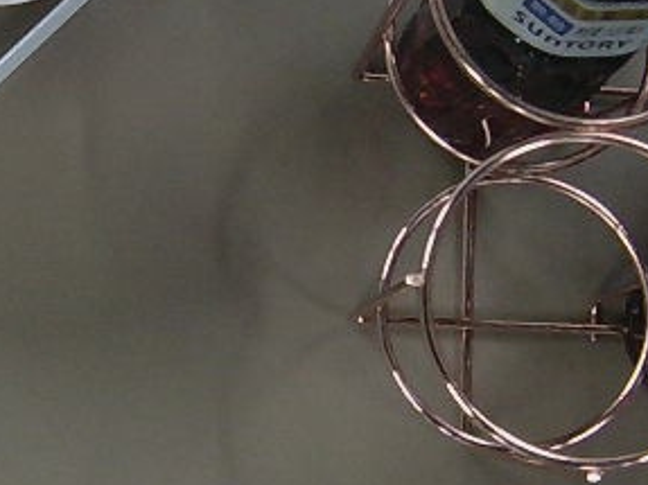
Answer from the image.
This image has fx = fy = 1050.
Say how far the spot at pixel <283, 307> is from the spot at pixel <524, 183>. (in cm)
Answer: Just about 10.0 cm.
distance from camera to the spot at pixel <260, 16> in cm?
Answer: Somewhere near 39.5 cm.
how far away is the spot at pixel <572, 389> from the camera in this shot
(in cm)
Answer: Estimated at 39.0 cm.
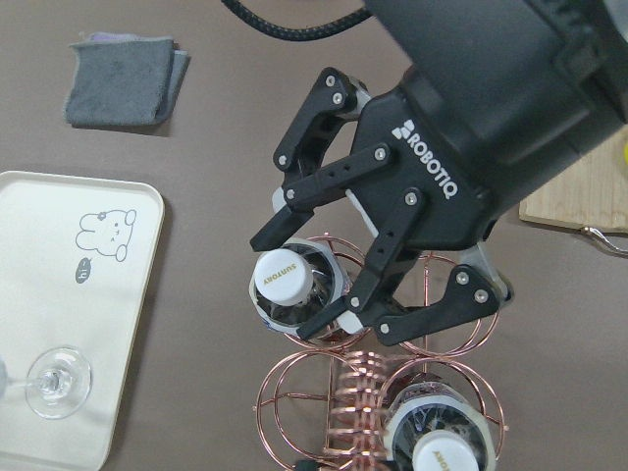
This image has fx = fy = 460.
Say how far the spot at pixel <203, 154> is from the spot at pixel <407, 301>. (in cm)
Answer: Just about 28.1 cm.
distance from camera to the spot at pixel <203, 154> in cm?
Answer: Somewhere near 52.6 cm.
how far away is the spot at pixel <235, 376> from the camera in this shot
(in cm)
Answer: Estimated at 45.4 cm.
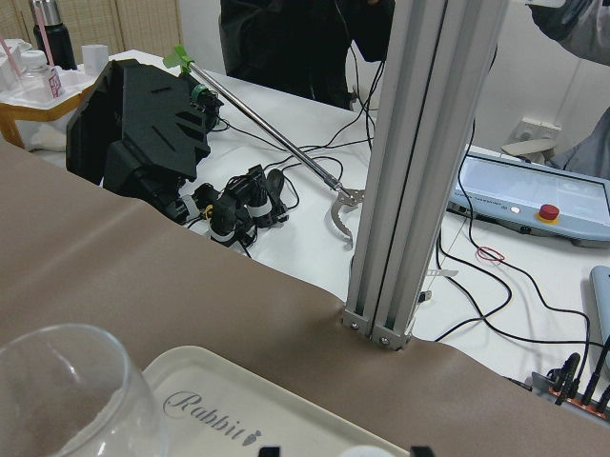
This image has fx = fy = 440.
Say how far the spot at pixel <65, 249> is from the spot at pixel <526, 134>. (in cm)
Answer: Just about 210.9 cm.
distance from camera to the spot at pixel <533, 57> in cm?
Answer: Somewhere near 195.7 cm.
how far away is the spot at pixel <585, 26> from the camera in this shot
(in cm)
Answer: Estimated at 114.4 cm.
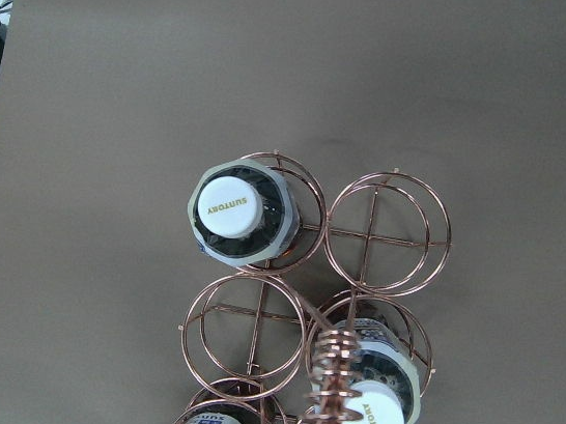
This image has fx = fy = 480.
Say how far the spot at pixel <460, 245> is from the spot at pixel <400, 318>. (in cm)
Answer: Just about 8.8 cm.
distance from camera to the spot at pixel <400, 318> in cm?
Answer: Somewhere near 44.2 cm.
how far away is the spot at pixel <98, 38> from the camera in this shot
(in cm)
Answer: Estimated at 47.7 cm.
